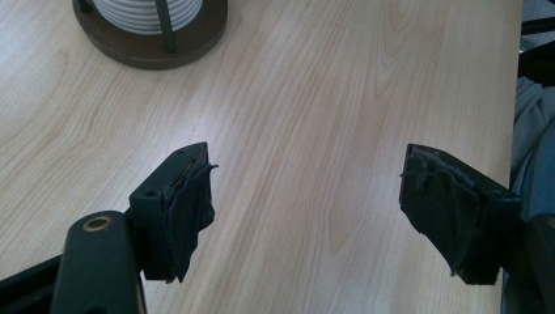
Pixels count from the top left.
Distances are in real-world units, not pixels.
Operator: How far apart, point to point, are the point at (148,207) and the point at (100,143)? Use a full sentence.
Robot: The direct distance between the point at (148,207) and the point at (100,143) works out to 143 millimetres.
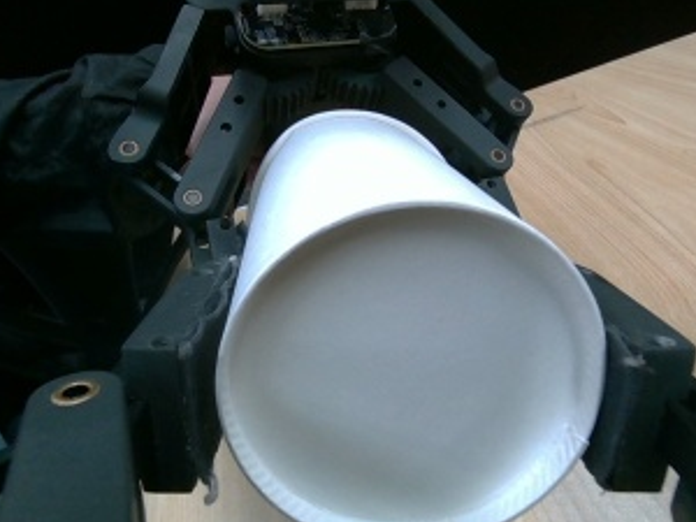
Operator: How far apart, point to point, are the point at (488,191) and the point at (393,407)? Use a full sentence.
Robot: The direct distance between the point at (488,191) and the point at (393,407) works out to 99 millimetres.
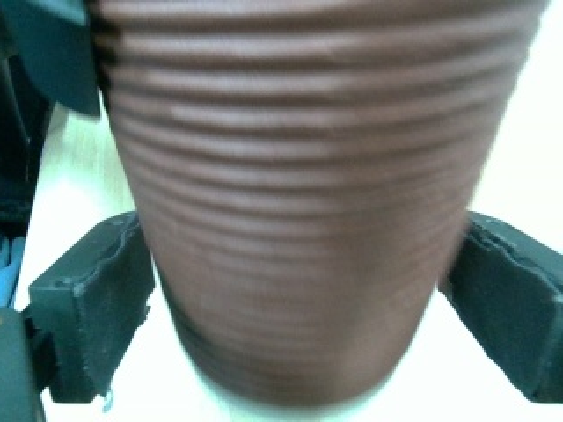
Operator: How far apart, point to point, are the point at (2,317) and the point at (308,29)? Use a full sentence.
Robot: The direct distance between the point at (2,317) and the point at (308,29) works out to 66 millimetres.
